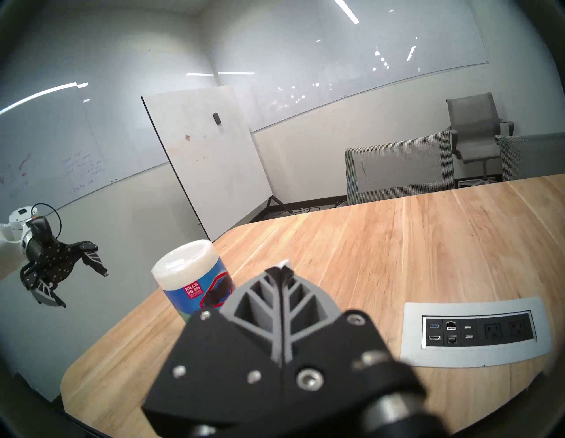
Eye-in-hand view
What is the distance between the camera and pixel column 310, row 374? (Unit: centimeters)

5.2 centimeters

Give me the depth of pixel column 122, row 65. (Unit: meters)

1.673 meters

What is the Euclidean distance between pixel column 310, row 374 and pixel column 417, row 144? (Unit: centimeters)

95.9 centimeters

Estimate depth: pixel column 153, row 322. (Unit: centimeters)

55.4 centimeters

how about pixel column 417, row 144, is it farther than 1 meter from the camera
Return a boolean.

false

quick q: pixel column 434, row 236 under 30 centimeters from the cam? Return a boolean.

false

